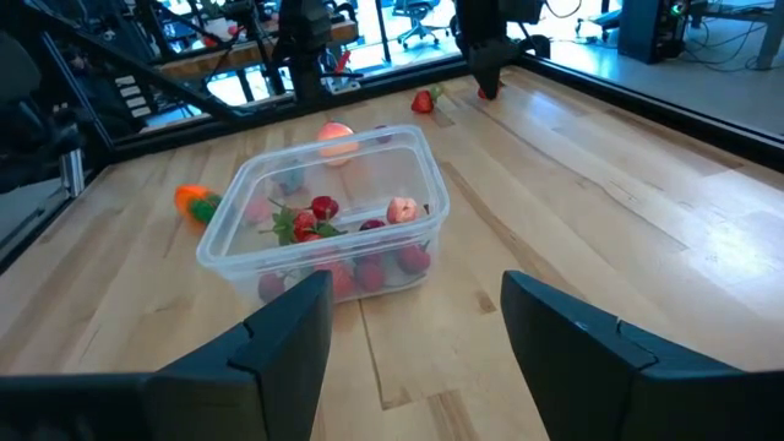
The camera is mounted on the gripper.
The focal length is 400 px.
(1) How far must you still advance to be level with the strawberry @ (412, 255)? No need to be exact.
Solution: 14 cm.
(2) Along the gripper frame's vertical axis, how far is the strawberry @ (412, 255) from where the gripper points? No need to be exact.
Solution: Down: 6 cm.
